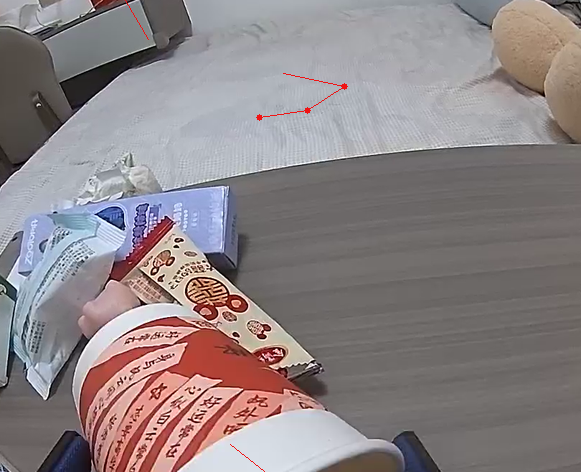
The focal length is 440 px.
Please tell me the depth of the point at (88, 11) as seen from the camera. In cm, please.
around 164 centimetres
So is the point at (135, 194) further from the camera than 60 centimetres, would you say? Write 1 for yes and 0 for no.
0
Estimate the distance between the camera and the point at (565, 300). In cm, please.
around 21 centimetres
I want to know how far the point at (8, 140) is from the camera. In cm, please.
around 129 centimetres
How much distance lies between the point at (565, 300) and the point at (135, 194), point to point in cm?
around 31 centimetres
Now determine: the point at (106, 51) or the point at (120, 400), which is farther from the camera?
the point at (106, 51)
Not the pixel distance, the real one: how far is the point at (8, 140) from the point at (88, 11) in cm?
around 76 centimetres
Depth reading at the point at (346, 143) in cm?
around 60 centimetres
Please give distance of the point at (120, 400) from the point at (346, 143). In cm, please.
around 55 centimetres
